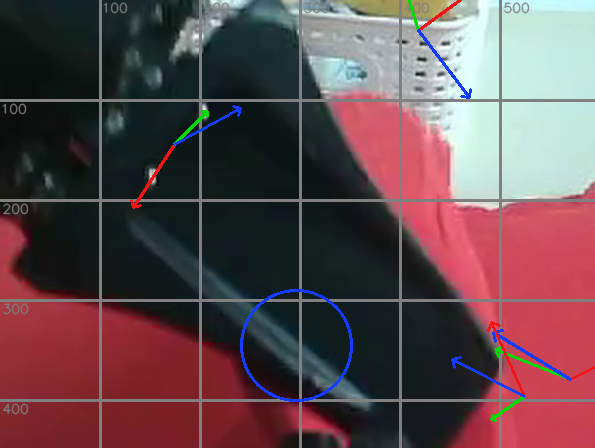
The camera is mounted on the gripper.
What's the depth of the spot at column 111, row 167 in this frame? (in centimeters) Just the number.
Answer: 17.2
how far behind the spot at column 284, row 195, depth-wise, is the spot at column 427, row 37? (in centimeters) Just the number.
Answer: 26.4
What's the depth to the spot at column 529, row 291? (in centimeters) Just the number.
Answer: 42.1
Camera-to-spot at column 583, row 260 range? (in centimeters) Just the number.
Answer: 43.7
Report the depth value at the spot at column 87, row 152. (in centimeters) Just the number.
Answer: 17.4
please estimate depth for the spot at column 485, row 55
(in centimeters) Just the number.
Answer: 62.5
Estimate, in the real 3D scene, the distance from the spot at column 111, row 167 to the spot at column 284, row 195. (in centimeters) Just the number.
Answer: 3.1
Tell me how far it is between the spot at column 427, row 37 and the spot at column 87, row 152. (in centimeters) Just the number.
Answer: 29.8
